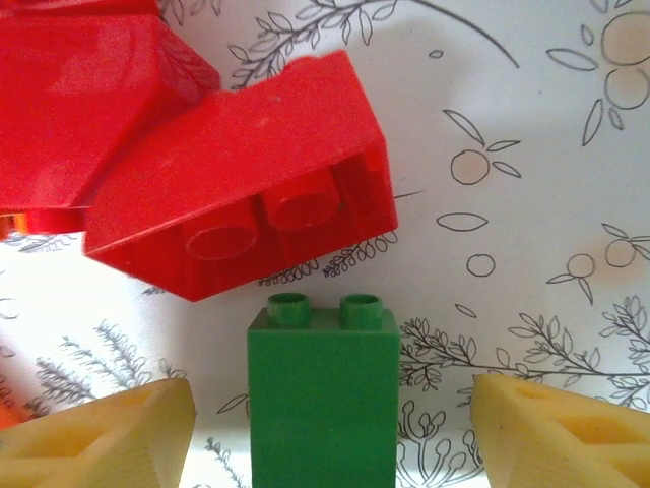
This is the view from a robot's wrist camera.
Q1. Would a person facing the camera see the red lego @ (201, 190) to the right of the green lego @ (323, 365)?
A1. yes

Q2. If you cropped inward from the left edge of this photo, which would be cut off first, the green lego @ (323, 365) or the red lego @ (201, 190)?
A2. the red lego

